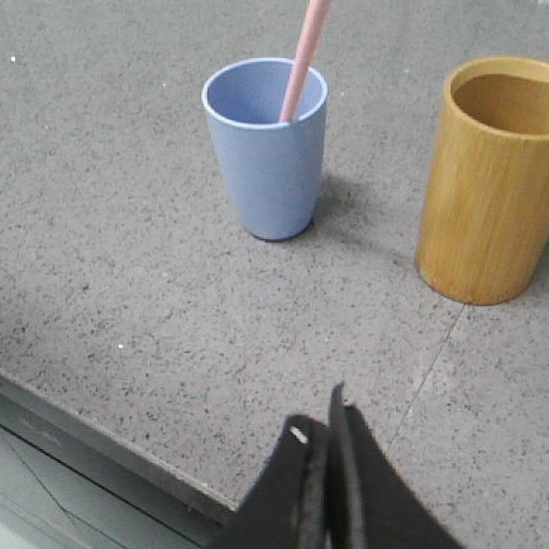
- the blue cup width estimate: 6.9 cm
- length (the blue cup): 12.0 cm
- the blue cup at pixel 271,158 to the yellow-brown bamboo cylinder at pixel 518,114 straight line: 15.1 cm
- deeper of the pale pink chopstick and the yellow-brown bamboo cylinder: The yellow-brown bamboo cylinder
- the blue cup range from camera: 38.0 cm
